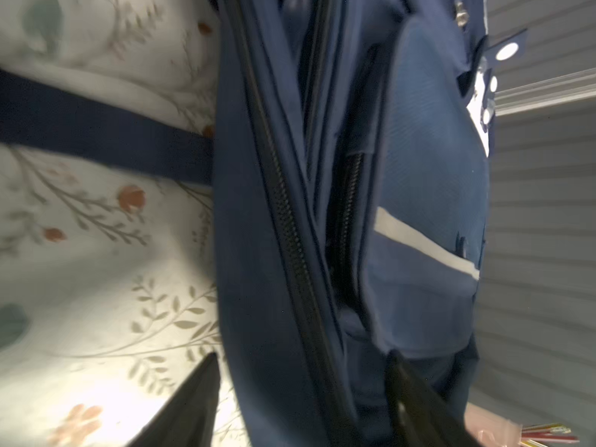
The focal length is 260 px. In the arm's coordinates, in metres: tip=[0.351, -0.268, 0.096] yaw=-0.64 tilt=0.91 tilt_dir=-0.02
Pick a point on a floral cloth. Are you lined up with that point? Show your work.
Floral cloth: pixel (77, 315)
Spot straight below the gripper: (203, 316)
Gap right in the image ~ -0.055 m
Gap up in the image ~ 0.014 m
Image right, in the arm's axes = (cos(yaw), sin(yaw)) = (cos(-0.64), sin(-0.64)) = (0.802, -0.597)
Image up, in the arm's axes = (-sin(yaw), cos(yaw)) = (0.597, 0.802)
Move = gap right * image right + gap up * image up = -0.055 * (0.802, -0.597) + 0.014 * (0.597, 0.802) = (-0.036, 0.044) m
Goal = tip + move = (0.351, -0.268) + (-0.036, 0.044) = (0.315, -0.224) m
Length of the move = sqrt((-0.036)**2 + 0.044**2) = 0.057 m
Lined up (within 0.02 m)? 0.057 >= 0.02, so no
